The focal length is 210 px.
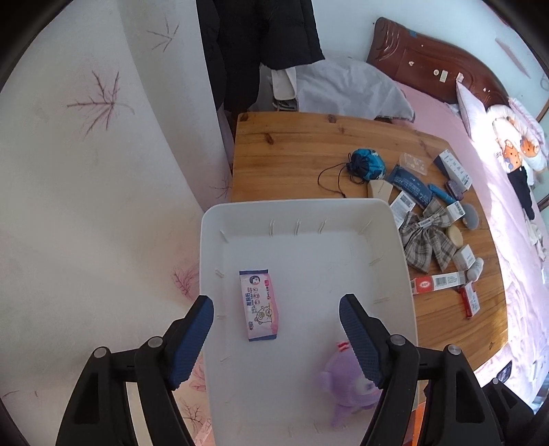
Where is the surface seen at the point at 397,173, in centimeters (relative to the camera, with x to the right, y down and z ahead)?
(24.4, -11.6, 35.2)

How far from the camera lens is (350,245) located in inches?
12.72

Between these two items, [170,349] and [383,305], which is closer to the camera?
[170,349]

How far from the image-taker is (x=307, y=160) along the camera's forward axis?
39.4 cm

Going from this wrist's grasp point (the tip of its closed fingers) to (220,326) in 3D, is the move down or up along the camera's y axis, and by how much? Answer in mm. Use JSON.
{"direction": "down", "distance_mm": 96}

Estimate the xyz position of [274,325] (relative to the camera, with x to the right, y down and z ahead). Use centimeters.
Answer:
(0.2, 12.3, 26.0)

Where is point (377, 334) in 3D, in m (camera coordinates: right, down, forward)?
(0.045, 0.045, 0.076)

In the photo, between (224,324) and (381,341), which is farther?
(224,324)

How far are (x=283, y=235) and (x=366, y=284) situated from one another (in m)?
0.153

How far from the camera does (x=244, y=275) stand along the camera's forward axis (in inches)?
10.95

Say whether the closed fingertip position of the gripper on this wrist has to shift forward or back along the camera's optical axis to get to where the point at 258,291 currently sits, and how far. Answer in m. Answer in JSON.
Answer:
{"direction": "forward", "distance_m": 0.142}

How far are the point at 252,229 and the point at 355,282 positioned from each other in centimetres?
17.8

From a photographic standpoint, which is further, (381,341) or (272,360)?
(272,360)

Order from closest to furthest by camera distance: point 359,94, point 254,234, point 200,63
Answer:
1. point 200,63
2. point 254,234
3. point 359,94

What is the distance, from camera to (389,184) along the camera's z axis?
1.107 ft

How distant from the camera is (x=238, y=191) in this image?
0.378 meters

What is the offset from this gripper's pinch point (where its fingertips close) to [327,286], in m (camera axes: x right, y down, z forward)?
(0.080, 0.046, 0.170)

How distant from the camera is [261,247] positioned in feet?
1.060

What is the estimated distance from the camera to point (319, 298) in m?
0.295

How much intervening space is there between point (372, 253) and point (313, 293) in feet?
0.383

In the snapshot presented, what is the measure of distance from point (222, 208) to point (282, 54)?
18.95 inches

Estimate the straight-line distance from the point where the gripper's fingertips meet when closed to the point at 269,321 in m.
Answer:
0.152

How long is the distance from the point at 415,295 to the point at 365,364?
0.302 meters

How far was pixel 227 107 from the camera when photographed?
0.535 meters

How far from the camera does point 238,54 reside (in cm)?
38.6

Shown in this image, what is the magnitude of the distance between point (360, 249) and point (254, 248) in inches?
6.64

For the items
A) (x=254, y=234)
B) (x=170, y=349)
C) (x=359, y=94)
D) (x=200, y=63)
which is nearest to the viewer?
(x=170, y=349)
